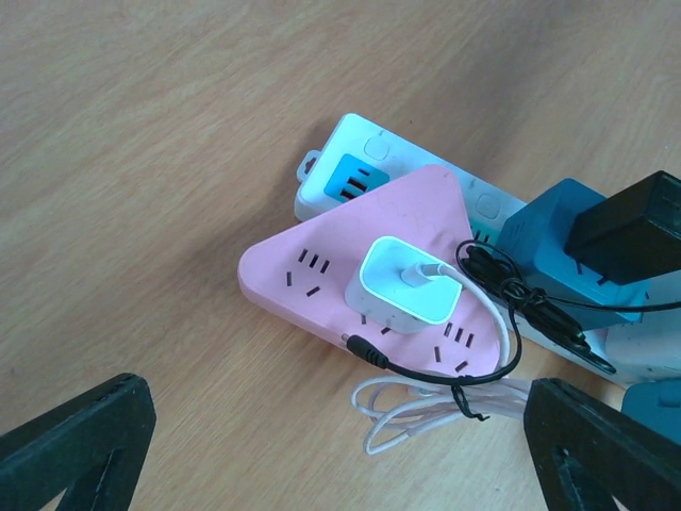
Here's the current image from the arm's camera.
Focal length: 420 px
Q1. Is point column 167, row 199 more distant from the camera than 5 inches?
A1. Yes

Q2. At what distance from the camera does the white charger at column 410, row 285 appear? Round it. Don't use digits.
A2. Seven inches

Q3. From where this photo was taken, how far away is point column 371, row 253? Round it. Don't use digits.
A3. Seven inches

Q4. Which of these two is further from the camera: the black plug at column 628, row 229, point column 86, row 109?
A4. Point column 86, row 109

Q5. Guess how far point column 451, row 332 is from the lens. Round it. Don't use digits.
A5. Eight inches

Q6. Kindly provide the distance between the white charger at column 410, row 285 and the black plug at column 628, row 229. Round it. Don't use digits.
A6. Four inches

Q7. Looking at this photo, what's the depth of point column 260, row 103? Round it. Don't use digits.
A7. Twelve inches

